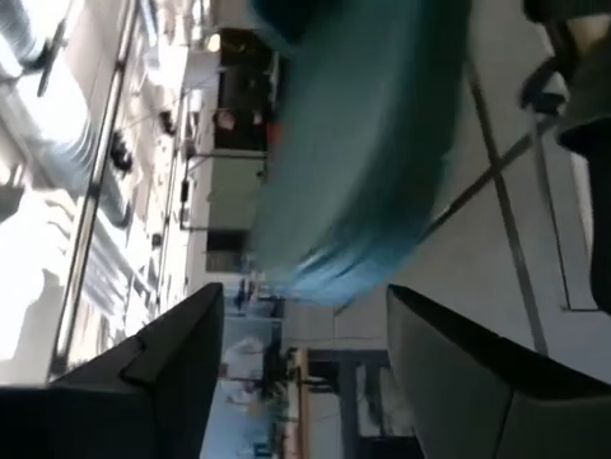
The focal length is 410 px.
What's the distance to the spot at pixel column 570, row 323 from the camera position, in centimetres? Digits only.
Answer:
174.9
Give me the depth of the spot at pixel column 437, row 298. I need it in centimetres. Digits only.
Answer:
289.7
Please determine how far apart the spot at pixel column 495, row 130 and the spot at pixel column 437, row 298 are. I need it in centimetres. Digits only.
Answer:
116.9
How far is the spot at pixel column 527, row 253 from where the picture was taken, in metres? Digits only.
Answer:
2.029
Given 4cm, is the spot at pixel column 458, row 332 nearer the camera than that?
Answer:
No
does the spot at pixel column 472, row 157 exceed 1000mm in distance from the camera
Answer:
Yes
